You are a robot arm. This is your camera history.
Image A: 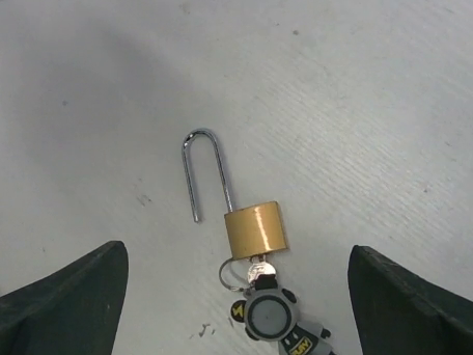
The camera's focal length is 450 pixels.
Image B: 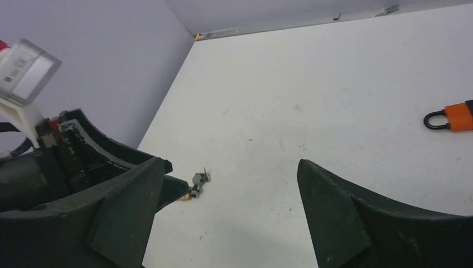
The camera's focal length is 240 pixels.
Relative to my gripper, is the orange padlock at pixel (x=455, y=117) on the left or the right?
Right
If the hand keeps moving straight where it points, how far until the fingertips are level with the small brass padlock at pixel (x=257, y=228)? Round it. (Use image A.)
About 6 centimetres
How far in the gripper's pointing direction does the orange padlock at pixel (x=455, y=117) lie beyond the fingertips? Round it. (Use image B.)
About 17 centimetres
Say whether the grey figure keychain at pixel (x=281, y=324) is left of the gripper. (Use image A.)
No
